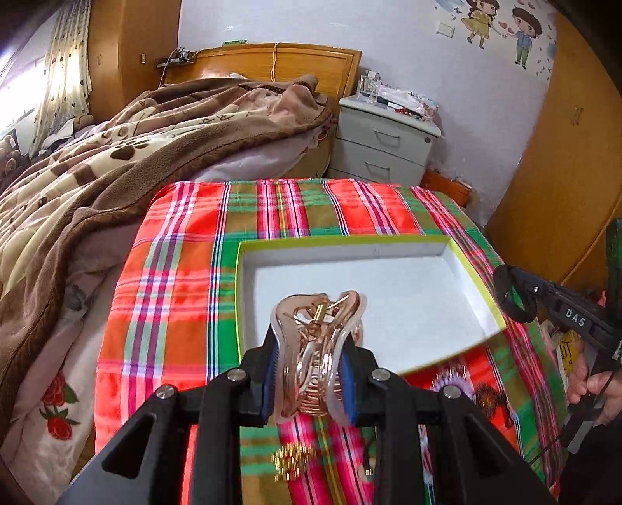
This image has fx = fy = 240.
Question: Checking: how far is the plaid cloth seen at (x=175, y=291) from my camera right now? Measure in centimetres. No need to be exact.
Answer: 22 cm, roughly.

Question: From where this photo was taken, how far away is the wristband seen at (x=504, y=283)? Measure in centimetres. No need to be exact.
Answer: 16 cm from the camera.

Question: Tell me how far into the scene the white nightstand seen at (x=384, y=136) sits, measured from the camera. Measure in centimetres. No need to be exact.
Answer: Estimated at 77 cm.

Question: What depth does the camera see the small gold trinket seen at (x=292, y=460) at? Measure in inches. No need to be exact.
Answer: Approximately 5 in.

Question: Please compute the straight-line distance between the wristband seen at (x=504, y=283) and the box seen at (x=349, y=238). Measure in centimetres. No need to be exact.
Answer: It comes to 17 cm.

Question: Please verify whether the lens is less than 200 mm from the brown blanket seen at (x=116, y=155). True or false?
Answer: false

